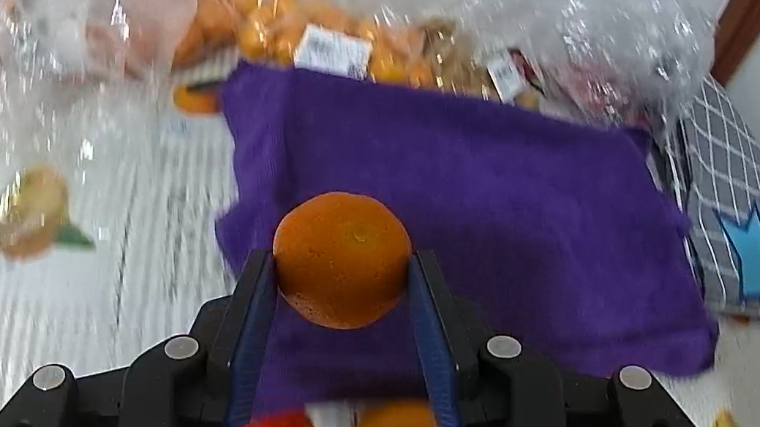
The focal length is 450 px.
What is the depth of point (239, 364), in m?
0.08
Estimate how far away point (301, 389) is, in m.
0.19
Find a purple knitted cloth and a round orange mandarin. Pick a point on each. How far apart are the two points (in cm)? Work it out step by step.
Purple knitted cloth: pixel (465, 196), depth ≈ 31.7 cm
Round orange mandarin: pixel (341, 258), depth ≈ 11.4 cm
Gap across the image ≈ 9.1 cm
Depth gap = 31.7 − 11.4 = 20.3 cm
Distance = √(gap across the image² + depth gap²) = √(9.1² + 20.3²) = 22.2 cm
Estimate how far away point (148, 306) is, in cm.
21.6
